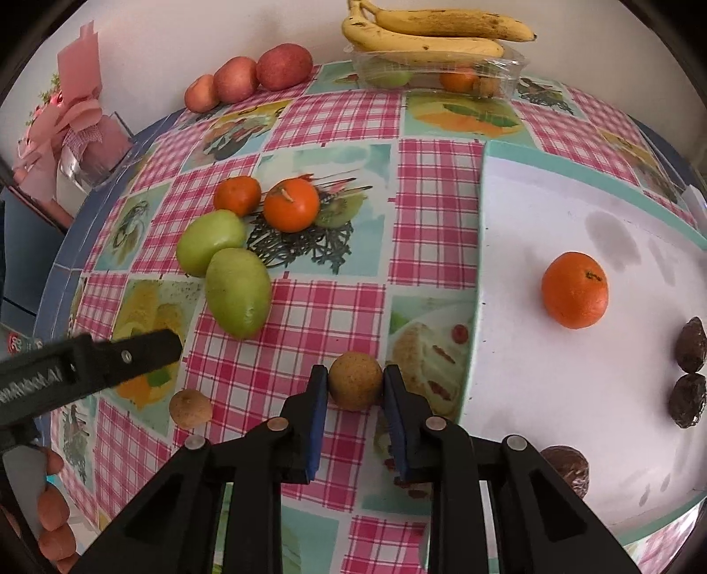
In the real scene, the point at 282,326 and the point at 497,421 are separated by 12.6 centimeters, point to point.
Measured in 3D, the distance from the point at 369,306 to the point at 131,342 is 12.3 centimeters.
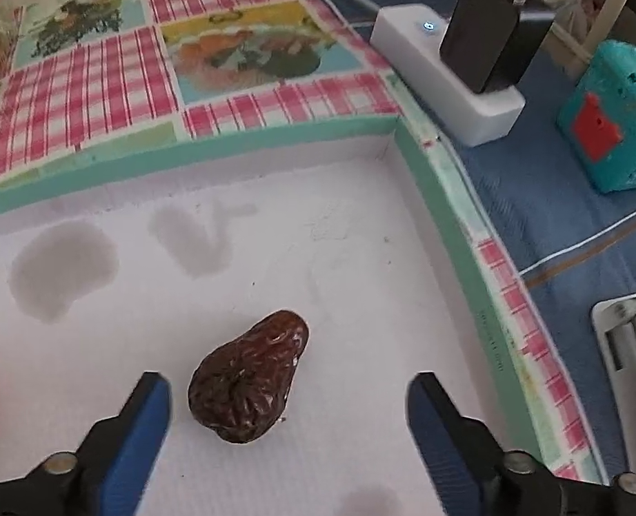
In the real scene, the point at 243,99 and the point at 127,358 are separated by 15.4 centimeters, point to point.
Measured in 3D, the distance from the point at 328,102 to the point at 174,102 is 8.8 centimeters.
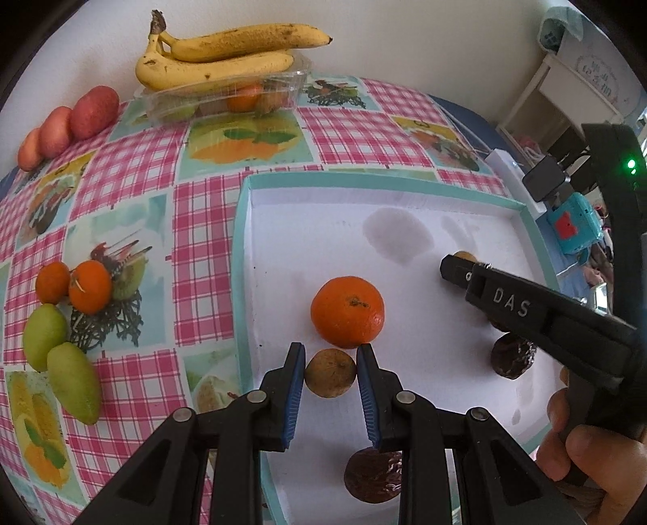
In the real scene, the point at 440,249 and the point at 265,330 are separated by 14.8 centimeters, point to point.
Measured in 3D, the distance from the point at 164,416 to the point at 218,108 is 28.5 centimeters.
